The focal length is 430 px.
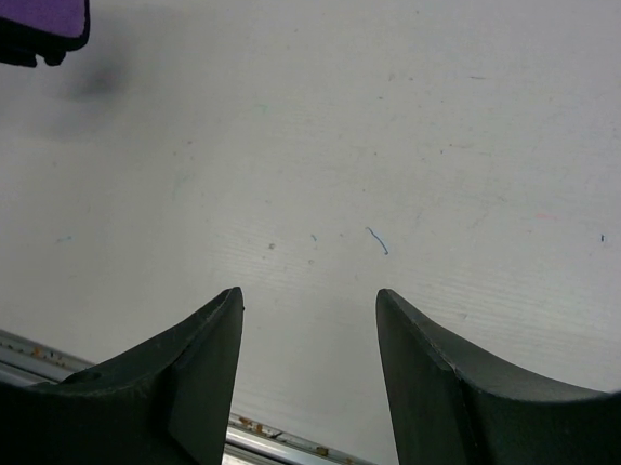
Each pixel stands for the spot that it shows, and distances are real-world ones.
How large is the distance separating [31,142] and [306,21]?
0.916 feet

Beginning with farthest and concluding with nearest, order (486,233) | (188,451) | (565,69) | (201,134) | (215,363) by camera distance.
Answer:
(201,134) → (565,69) → (486,233) → (215,363) → (188,451)

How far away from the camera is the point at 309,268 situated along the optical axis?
0.291 metres

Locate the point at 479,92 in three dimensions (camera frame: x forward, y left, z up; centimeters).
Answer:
(30.8, -12.2, 10.1)

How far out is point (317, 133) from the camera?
0.329 m

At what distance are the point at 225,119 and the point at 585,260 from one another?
28.0 cm

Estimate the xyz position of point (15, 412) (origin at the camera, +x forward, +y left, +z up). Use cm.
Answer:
(4.1, 2.9, -1.8)

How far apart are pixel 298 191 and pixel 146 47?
0.751 feet

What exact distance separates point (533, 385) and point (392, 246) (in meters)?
0.217

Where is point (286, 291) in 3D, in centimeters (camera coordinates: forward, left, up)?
(29.0, 1.7, -4.0)

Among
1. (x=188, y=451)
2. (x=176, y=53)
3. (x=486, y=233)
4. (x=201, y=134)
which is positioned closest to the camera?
(x=188, y=451)

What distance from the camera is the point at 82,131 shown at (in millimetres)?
392

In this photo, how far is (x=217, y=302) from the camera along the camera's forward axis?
12.9cm

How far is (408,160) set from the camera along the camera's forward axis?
0.303m

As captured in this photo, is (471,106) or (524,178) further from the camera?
(471,106)

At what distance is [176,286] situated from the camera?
0.311 m

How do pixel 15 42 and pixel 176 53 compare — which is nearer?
pixel 15 42

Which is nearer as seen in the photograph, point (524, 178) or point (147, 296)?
point (524, 178)

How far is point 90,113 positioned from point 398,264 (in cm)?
31.7

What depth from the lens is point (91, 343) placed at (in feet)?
1.023

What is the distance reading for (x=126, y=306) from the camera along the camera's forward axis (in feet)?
1.035

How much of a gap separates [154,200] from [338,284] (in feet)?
0.551

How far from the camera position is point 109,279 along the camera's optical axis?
327mm
